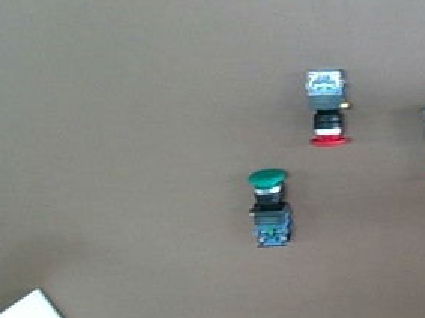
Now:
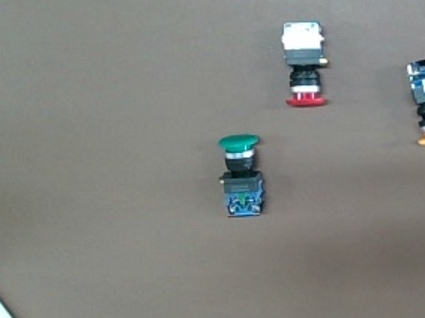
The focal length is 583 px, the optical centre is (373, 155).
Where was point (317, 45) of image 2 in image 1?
[339, 91]
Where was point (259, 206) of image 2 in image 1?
[286, 236]
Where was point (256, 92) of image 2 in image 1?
[282, 130]
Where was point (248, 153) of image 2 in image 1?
[276, 189]
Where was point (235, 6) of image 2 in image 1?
[262, 52]
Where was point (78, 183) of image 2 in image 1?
[123, 211]
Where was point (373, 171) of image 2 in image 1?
[392, 204]
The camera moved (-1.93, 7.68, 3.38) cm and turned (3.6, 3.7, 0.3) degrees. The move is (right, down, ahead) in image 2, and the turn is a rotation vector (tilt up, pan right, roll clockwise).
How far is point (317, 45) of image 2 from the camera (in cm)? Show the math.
In image 1: (339, 91)
Lens distortion: small
Without the rotation = (339, 91) rotated by (-3.6, -3.7, -0.3) degrees = (301, 128)
Shift in y = 128 - 45 = 83 px
Pixels from centre = 128 - 155 = -27 px
Depth = (focal length * move down - pixels from centre * move ahead) / shift = (583 * 7.68 - (-27) * 3.38) / 83 = (4477.44 - (-91.26)) / 83 = 4568.7 / 83 = 55.0 cm
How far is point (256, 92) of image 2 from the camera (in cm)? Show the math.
In image 1: (282, 130)
Lens distortion: small
Without the rotation = (282, 130) rotated by (-3.6, -3.7, -0.3) degrees = (243, 167)
Shift in y = 167 - 92 = 75 px
Pixels from centre = 167 - 155 = 12 px
Depth = (focal length * move down - pixels from centre * move ahead) / shift = (583 * 7.68 - 12 * 3.38) / 75 = (4477.44 - 40.56) / 75 = 4436.88 / 75 = 59.2 cm
